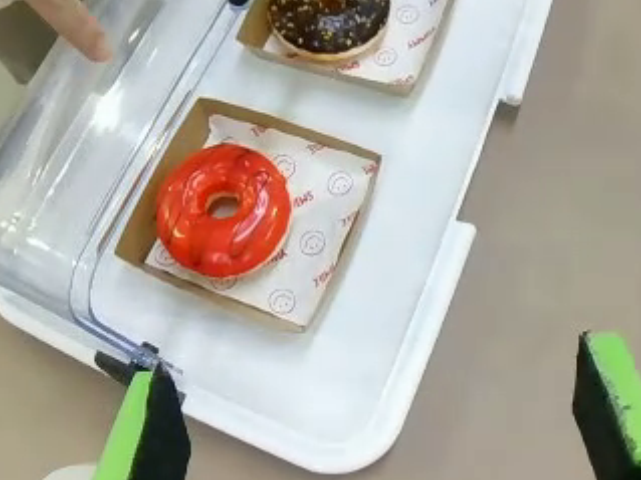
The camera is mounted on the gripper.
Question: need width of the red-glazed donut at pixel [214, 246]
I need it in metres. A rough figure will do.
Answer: 0.09 metres

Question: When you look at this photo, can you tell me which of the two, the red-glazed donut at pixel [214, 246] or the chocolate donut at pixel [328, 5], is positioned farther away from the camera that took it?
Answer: the chocolate donut

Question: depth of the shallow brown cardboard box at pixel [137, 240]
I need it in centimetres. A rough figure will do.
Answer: 48 centimetres

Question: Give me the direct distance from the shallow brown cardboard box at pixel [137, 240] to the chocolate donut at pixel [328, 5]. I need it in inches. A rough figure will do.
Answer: 9 inches

